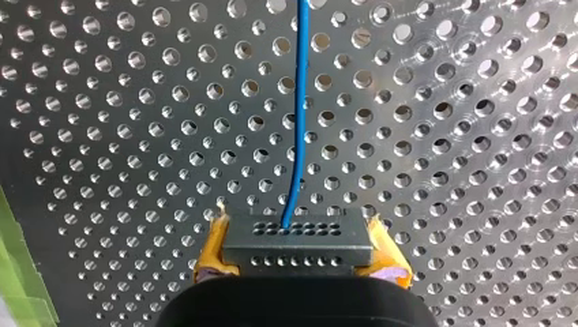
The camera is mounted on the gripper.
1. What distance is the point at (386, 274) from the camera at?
11.2 centimeters.
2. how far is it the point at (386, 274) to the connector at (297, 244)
2.5 centimeters.
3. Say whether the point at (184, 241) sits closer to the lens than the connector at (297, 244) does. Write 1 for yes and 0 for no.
0
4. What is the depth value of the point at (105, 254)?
29.4 centimeters.
